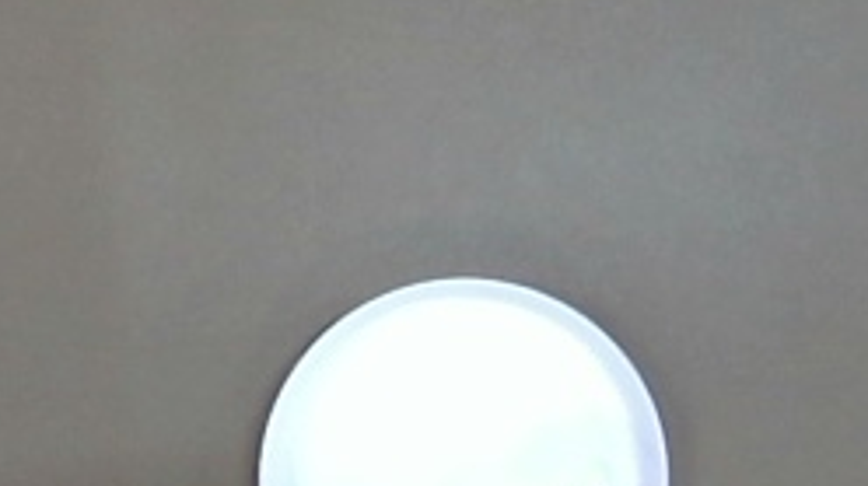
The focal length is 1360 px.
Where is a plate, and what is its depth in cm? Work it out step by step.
Pixel: (463, 407)
Edge pixels: (260, 482), (666, 482)
Apparent size = 666 - 260 = 406 px
Physical size ~ 18.4 cm
Depth = focal length * physical size / apparent size = 1360 * 18.4 / 406 = 61.6 cm
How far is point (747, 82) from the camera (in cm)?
61.5
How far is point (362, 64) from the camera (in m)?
0.619
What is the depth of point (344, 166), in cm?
62.3
